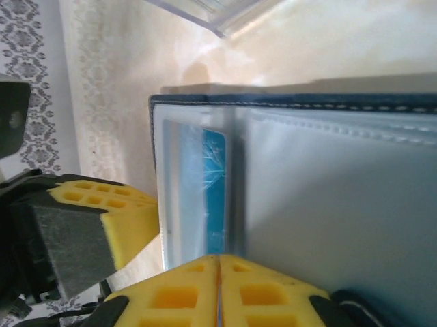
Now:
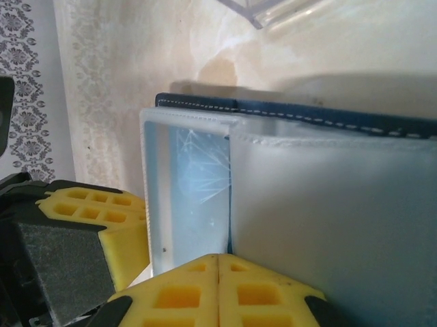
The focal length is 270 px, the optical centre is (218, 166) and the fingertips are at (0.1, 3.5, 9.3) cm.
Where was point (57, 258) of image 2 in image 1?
[65, 237]
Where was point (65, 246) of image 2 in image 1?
[73, 227]
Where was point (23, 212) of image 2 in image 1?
[37, 198]
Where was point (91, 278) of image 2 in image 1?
[94, 256]
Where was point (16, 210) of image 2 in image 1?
[30, 196]
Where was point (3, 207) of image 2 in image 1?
[20, 194]
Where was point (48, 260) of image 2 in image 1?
[57, 238]
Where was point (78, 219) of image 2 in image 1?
[84, 203]
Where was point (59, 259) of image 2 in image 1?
[66, 237]
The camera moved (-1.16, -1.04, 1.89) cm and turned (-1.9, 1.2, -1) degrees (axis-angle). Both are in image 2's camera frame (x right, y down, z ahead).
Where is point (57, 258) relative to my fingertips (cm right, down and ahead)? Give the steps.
Match in image 1: (65, 237)
Lens distortion: small
Corrected for the turn = (65, 237) rotated by (1.9, -1.2, 1) degrees = (58, 226)
Parallax in y = 226 - 258 = -32 px
Pixels from centre = 226 - 166 = 60 px
Depth = (focal length * move down - pixels from centre * move ahead) / parallax = (270 * (-1.04) - 60 * 1.89) / (-32) = (-280.8 - 113.4) / (-32) = -394.2 / (-32) = 12.3 cm
Right of the camera = (x - centre x) * depth / focal length = (57 - 218) * 12.3 / 270 = -7.3 cm
Down from the camera = (y - centre y) * depth / focal length = (258 - 166) * 12.3 / 270 = 4.2 cm
From the fingertips = (right, down, depth) - fingertips = (-7.3, 4.2, 12.3) - (0.1, 3.5, 9.3) = (-7.4, 0.7, 3.0) cm
Would the fingertips close on that exact spot? no
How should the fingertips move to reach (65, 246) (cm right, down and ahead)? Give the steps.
Match in image 1: (73, 227)
Lens distortion: small
Corrected for the turn = (73, 227) rotated by (1.9, -1.2, 1) degrees = (66, 216)
Parallax in y = 216 - 246 = -30 px
Pixels from centre = 216 - 166 = 50 px
Depth = (focal length * move down - pixels from centre * move ahead) / parallax = (270 * (-1.04) - 50 * 1.89) / (-30) = (-280.8 - 94.5) / (-30) = -375.3 / (-30) = 12.5 cm
Right of the camera ≈ -7.2 cm
Down from the camera ≈ 3.8 cm
From the fingertips = (right, down, depth) - fingertips = (-7.2, 3.8, 12.5) - (0.1, 3.5, 9.3) = (-7.3, 0.3, 3.2) cm
Would the fingertips close on that exact spot? no
